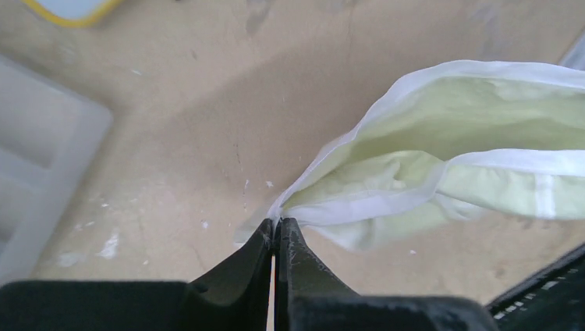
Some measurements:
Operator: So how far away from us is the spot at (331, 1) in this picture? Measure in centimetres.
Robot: 32.1 cm
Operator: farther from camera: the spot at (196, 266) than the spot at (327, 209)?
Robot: yes
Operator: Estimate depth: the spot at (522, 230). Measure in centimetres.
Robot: 36.2 cm
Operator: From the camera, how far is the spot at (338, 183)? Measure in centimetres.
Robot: 18.4 cm
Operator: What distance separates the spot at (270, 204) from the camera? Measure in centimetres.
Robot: 32.4 cm
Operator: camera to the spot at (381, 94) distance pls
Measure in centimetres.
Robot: 33.2 cm
